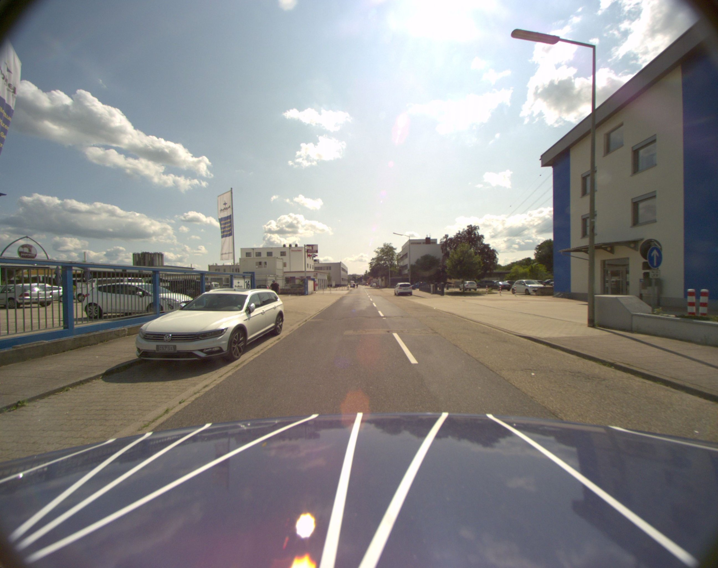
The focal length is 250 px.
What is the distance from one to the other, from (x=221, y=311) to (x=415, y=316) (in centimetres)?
765

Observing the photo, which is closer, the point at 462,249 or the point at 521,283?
the point at 521,283

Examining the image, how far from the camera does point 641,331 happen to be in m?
6.46

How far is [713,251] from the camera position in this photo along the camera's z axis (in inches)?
441

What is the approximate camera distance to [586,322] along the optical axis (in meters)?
8.75

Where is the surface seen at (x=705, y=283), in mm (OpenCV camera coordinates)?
(15776, -133, 11539)

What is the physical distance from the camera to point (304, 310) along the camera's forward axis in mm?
15938

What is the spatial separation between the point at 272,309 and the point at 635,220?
68.0 ft

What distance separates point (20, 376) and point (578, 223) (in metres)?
27.5

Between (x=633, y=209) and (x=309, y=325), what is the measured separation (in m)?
19.7

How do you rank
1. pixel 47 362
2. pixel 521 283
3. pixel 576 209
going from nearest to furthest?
pixel 47 362 → pixel 576 209 → pixel 521 283

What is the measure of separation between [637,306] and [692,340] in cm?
170

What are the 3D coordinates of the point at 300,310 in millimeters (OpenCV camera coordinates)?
(-3724, 1483, 15721)

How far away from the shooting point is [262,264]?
132 ft

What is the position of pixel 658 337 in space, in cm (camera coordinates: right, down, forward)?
(717, 122, 607)

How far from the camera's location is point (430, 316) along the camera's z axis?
11.7 m

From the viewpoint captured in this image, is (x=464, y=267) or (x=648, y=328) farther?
(x=464, y=267)

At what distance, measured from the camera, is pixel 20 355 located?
4819mm

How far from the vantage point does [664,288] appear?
13232mm

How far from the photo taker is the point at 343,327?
960 centimetres

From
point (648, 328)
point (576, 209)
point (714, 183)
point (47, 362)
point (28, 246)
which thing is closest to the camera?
point (47, 362)

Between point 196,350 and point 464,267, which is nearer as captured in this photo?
point 196,350

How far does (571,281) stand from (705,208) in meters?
9.01
